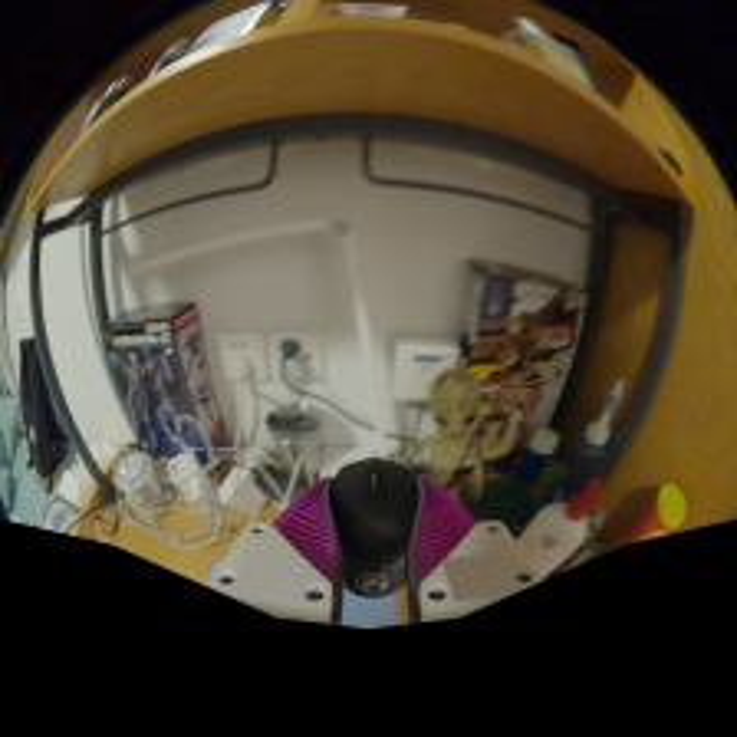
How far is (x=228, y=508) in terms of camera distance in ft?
1.335

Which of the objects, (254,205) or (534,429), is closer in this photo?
(254,205)

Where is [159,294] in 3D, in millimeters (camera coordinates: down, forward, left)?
(-126, 387, 362)

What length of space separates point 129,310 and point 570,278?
2.617ft

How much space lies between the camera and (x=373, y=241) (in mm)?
371

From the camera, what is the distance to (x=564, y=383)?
0.427 meters

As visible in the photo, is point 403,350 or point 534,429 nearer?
point 403,350

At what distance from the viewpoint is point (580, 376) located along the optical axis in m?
0.421

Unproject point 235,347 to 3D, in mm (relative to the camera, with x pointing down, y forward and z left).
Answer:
(-33, 429, 216)

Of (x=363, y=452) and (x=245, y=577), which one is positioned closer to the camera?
(x=245, y=577)

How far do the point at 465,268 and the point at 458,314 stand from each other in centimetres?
7.2

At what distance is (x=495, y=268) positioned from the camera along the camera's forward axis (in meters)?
0.350

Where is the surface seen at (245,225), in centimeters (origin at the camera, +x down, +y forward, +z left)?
(-20.4, 35.0, 17.8)

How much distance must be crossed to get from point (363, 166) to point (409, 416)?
39.4 cm

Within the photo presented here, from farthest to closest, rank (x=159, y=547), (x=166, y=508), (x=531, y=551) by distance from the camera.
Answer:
(x=166, y=508) > (x=159, y=547) > (x=531, y=551)

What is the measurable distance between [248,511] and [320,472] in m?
0.145

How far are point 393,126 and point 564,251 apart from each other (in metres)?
0.356

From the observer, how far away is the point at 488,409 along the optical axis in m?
0.419

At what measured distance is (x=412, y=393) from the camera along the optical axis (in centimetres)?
42.2

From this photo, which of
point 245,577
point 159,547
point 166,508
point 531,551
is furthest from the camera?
point 166,508

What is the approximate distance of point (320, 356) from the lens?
44.7cm

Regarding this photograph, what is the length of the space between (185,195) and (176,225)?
0.168ft

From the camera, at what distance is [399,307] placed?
16.35 inches
